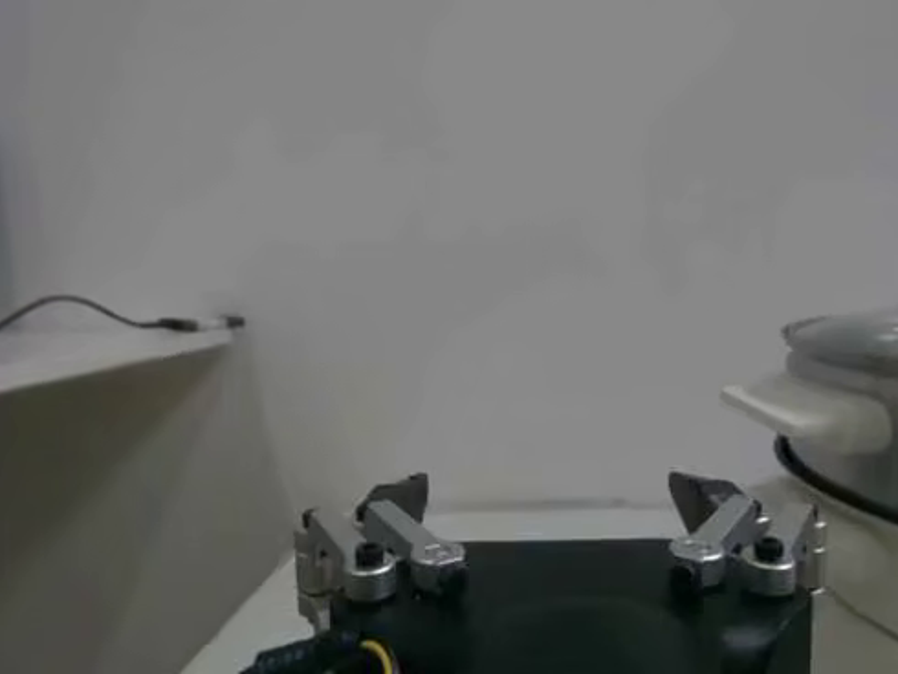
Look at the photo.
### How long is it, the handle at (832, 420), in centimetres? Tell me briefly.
Looks like 8.1 cm.

